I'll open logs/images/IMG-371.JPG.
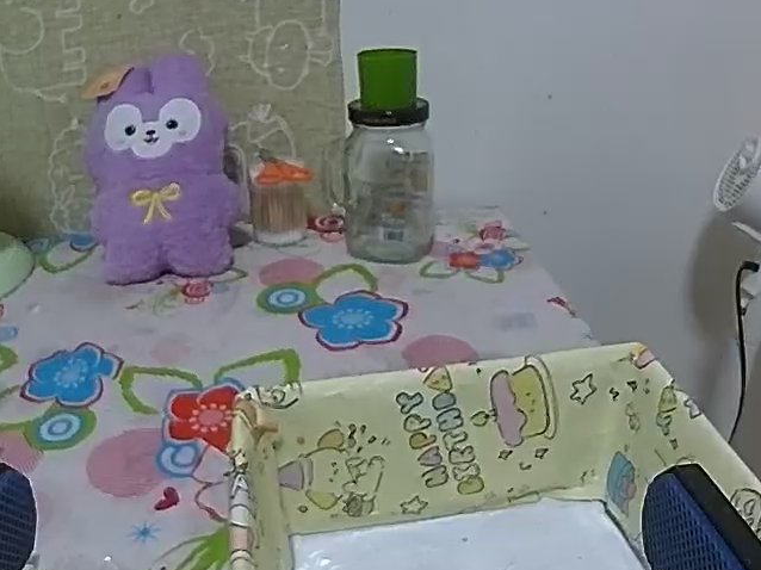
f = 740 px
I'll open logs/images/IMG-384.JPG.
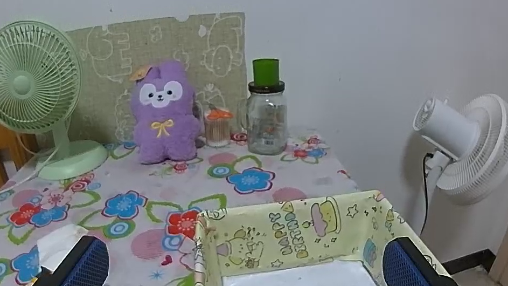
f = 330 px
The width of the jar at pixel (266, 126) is 7.7cm.
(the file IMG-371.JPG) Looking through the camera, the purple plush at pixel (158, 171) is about 63.7cm away.
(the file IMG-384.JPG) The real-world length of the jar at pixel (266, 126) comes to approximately 19.0cm.
